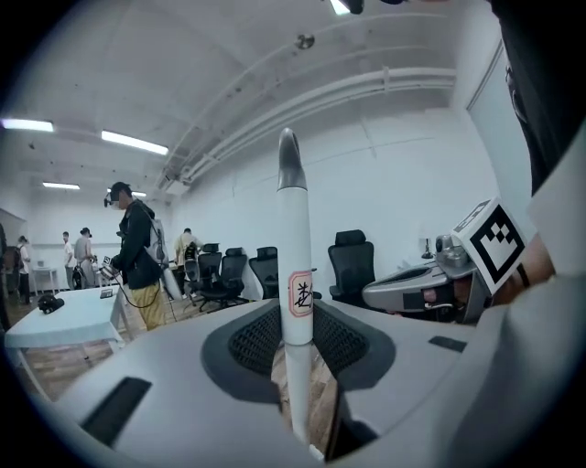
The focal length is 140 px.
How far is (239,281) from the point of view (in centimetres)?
201.7

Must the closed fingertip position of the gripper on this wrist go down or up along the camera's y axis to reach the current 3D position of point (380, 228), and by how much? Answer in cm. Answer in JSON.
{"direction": "up", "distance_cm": 10.4}

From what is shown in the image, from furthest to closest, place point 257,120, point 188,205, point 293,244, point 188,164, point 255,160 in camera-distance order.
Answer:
1. point 188,205
2. point 188,164
3. point 255,160
4. point 257,120
5. point 293,244

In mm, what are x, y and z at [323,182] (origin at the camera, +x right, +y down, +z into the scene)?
(385, -671, 1765)

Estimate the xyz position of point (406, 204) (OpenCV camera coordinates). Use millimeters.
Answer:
(1268, -322, 1314)

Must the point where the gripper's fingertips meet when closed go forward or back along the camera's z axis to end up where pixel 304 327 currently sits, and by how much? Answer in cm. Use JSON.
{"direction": "back", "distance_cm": 2.3}

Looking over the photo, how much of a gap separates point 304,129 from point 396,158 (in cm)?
141.9

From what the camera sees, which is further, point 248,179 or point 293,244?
point 248,179

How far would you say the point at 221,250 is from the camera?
2.733 meters

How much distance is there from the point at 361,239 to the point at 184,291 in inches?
143.46

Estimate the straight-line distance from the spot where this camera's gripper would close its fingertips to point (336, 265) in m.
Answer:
1.455

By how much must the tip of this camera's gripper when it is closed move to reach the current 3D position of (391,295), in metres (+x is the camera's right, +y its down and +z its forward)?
(0.097, 0.015, 0.014)

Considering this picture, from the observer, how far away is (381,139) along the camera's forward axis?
1.412 metres

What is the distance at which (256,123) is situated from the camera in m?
1.614

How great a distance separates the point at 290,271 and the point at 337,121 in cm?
238.0

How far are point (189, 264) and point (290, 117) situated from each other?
3088 mm

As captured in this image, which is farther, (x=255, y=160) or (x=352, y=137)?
(x=255, y=160)

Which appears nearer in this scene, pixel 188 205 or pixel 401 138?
pixel 401 138

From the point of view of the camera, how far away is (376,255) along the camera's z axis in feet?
4.788

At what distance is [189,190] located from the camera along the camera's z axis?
3563mm

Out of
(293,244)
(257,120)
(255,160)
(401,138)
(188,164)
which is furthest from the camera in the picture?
(188,164)

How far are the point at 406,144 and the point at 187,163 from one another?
4252 millimetres

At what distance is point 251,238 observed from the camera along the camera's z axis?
2336mm

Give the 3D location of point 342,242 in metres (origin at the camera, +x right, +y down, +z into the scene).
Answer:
(0.544, 0.116, 1.515)

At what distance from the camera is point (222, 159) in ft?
7.486

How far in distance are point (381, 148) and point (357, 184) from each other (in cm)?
58.1

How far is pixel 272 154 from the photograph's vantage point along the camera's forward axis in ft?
7.153
